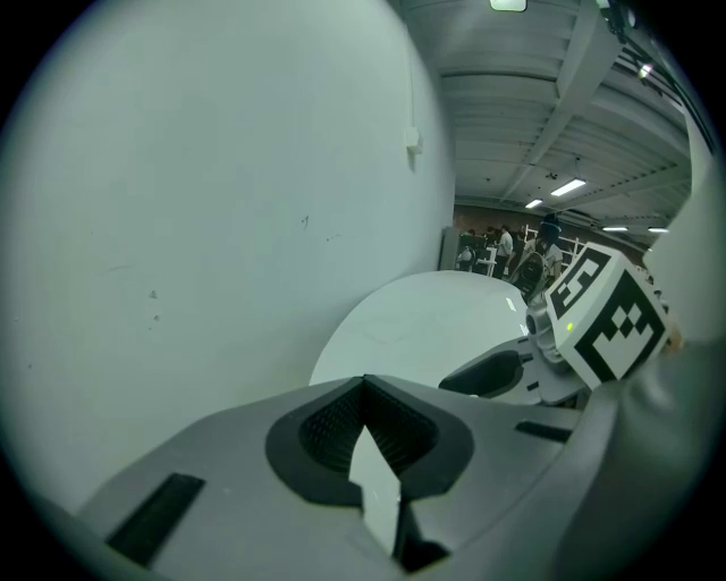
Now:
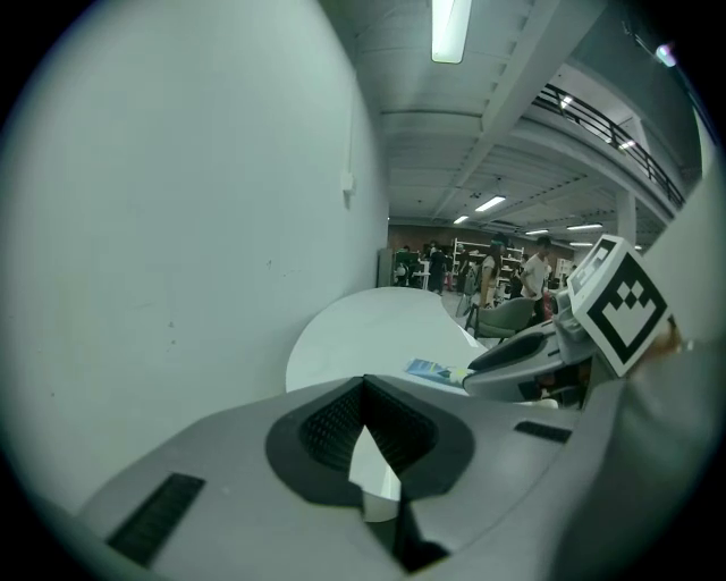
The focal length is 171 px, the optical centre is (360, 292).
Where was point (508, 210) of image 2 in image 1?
[586, 198]
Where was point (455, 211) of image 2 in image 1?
[528, 193]
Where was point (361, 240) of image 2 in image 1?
[425, 212]
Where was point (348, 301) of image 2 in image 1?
[407, 283]
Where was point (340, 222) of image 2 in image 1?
[403, 186]
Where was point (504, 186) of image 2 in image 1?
[583, 168]
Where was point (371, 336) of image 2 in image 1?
[438, 335]
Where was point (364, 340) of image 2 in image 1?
[429, 341]
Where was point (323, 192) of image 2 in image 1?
[382, 143]
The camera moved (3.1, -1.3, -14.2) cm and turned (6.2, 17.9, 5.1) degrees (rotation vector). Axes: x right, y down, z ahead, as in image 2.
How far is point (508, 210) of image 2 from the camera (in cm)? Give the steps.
Same point in image 1: (586, 198)
Lens distortion: too large to triangulate
Depth by eye ≈ 347.2 cm
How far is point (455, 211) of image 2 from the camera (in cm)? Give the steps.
Same point in image 1: (528, 193)
Lens distortion: too large to triangulate
Depth by eye ≈ 443.2 cm
